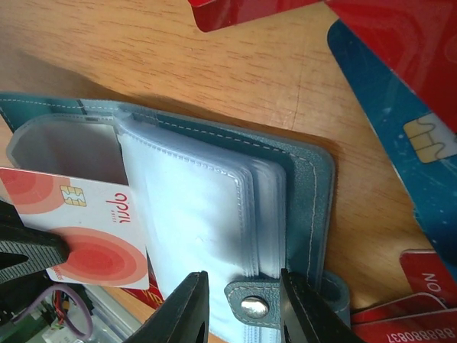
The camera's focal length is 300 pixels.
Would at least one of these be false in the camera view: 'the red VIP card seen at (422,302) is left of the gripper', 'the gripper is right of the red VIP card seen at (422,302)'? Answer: yes
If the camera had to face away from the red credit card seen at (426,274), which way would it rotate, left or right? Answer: left
